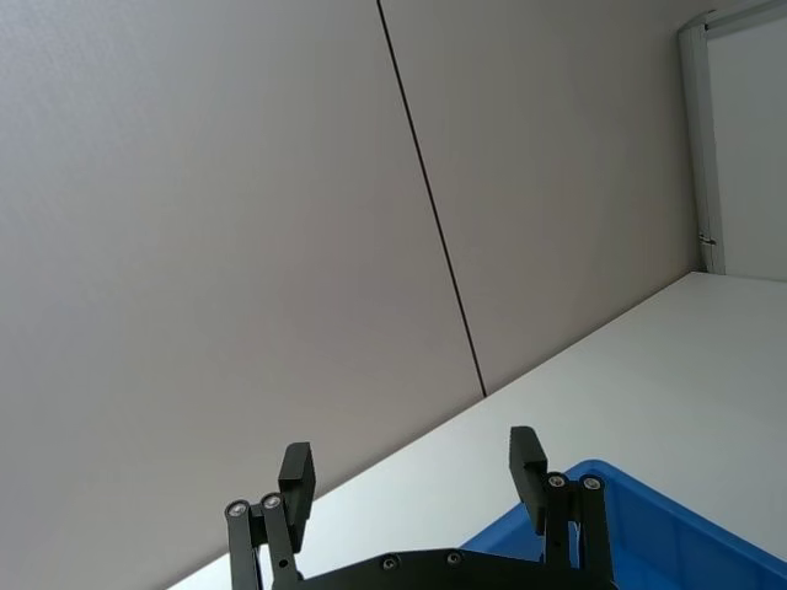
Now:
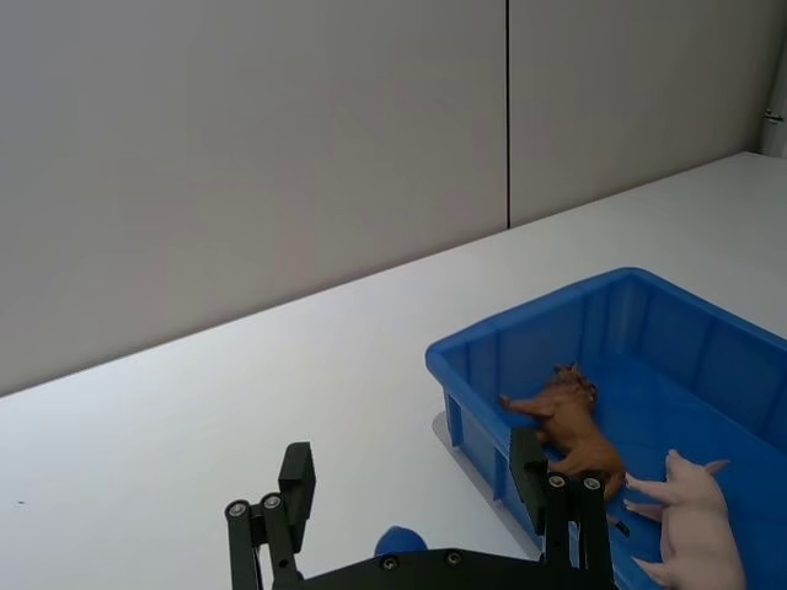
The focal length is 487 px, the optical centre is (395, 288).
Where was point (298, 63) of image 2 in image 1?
[255, 307]
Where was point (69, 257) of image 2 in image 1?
[53, 534]
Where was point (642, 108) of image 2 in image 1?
[583, 260]
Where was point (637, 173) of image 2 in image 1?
[597, 314]
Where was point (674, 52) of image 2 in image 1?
[597, 208]
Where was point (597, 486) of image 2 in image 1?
on the gripper
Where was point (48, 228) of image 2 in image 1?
[32, 511]
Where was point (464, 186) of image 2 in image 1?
[432, 369]
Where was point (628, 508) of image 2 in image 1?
out of view
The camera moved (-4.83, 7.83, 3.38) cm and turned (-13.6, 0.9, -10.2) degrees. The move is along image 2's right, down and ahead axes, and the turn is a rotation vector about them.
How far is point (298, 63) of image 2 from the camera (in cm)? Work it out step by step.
In image 1: (255, 307)
Lens distortion: small
With the camera's turn undone = (255, 307) rotated by (13.6, -0.9, 10.2) degrees = (252, 164)
Parallax in y = 164 - 63 = 101 px
Pixels from centre = 164 - 288 = -124 px
Depth = (focal length × move down - pixels from centre × move ahead) / parallax = (487 × 7.83 - (-124) × 3.38) / 101 = (3813.21 - (-419.12)) / 101 = 4232.33 / 101 = 41.9 cm
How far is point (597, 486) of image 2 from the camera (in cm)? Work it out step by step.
In image 1: it moves with the camera, so can't triangulate
Depth by eye ≈ 15.2 cm
